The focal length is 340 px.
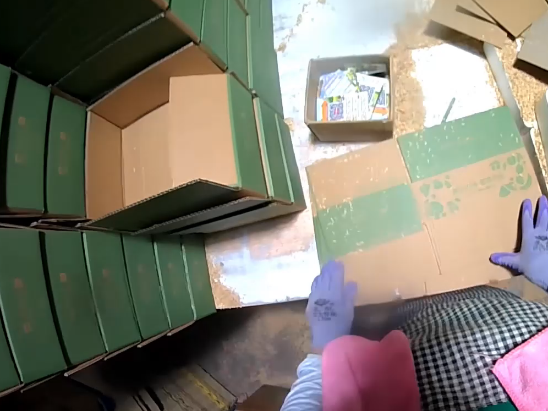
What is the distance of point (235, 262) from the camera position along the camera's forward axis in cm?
77.5

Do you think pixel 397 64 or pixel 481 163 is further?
pixel 397 64

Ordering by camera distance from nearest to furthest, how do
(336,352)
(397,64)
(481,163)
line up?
(336,352) → (481,163) → (397,64)

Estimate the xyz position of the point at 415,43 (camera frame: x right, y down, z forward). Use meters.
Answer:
(0.307, -0.377, 0.662)

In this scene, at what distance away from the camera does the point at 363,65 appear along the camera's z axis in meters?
0.612

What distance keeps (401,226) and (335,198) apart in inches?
5.39

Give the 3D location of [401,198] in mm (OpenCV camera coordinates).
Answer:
(234, -13, 590)

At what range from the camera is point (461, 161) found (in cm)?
55.4

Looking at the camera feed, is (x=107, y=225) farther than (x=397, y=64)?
No

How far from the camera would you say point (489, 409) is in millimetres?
193

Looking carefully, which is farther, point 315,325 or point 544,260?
point 315,325

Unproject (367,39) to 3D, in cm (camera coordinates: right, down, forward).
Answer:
(20.9, -40.6, 72.8)

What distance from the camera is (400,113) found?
26.04 inches

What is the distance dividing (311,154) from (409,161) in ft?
0.738

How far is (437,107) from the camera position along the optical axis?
643 mm

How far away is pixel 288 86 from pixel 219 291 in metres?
0.510

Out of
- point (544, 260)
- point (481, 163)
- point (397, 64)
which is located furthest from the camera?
point (397, 64)

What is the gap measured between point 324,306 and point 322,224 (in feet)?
0.540

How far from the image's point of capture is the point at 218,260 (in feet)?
2.598

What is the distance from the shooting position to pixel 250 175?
50.4 cm

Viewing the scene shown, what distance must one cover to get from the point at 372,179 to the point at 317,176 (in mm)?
109

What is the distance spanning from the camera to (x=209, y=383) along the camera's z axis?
1554 mm

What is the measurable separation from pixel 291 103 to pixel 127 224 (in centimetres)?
45.7
